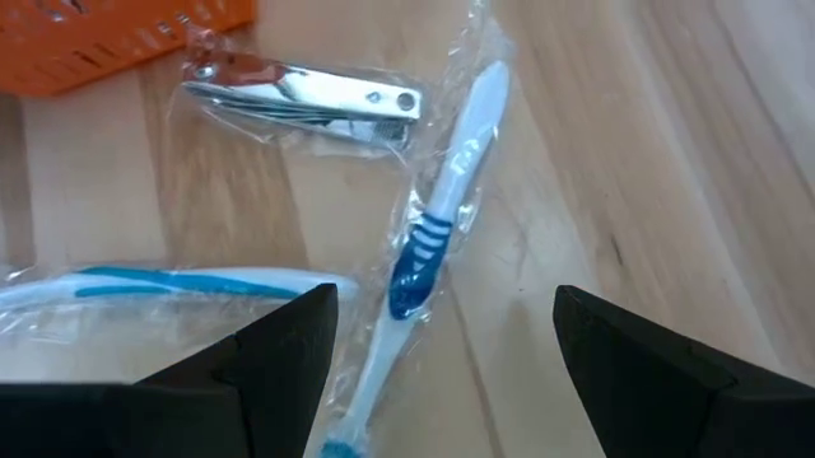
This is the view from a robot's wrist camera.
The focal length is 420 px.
the toothbrush handle located at (391, 332) left-right relation to gripper ... left
gripper aim correction toward the orange tray located at (71, 40) ... 11.4 cm left, 6.6 cm up
fingertip approach offset of the orange tray located at (71, 40) ... 4.3 cm
hand-cam up/down offset from the gripper axis to the toothbrush handle located at (391, 332) ... 1.5 cm down
the toothbrush handle located at (391, 332) depth along approach from fingertips ... 0.7 cm
